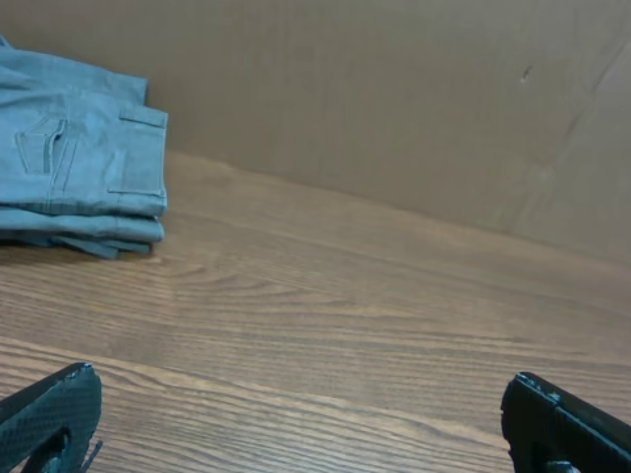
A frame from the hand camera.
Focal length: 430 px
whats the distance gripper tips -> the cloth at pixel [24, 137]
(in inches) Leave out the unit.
15.8
